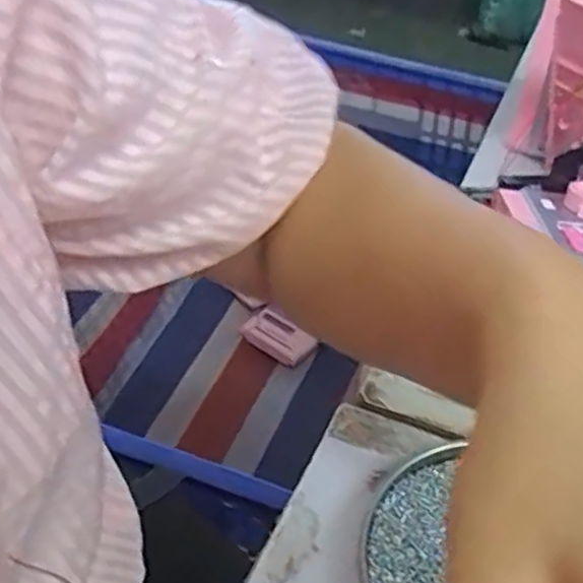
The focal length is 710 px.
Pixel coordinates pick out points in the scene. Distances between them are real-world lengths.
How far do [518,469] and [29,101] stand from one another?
20.2 centimetres

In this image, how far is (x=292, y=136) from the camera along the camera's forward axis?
0.31 metres

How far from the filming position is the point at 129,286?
0.32 meters

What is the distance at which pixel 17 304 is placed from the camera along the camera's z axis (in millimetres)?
248

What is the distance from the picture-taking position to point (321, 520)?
0.39 metres

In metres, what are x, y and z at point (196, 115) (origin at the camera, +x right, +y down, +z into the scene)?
(-0.033, -0.063, 0.280)

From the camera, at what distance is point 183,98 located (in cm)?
28.5

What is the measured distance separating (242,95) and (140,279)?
8.8cm

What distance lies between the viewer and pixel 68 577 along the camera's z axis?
0.32 metres

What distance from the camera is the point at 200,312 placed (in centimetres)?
138.7

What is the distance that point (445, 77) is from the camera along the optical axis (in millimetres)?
1158

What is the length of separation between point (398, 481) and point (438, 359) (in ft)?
0.55

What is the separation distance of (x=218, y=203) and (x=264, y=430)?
1003mm

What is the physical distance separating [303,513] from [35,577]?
14.4 cm

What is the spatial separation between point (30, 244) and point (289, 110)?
124 mm

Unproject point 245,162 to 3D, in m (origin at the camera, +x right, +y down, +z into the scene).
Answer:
(-0.016, -0.050, 0.300)

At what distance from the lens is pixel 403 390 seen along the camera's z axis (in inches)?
16.96

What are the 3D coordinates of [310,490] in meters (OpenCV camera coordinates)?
(0.012, 0.116, 0.399)
